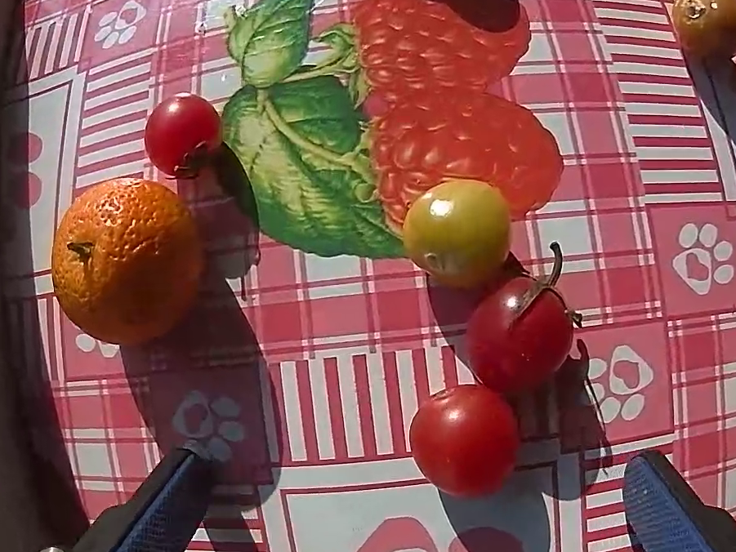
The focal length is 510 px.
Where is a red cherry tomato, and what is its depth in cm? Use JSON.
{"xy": [465, 441], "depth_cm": 9.3}
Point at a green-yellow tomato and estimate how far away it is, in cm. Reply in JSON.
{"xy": [456, 233], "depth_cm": 9.5}
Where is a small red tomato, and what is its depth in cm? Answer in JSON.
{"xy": [182, 133], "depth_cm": 10.0}
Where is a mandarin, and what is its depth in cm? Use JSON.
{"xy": [127, 260], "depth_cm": 8.5}
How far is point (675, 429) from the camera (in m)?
0.110
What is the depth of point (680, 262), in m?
0.112
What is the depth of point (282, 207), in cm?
11.4
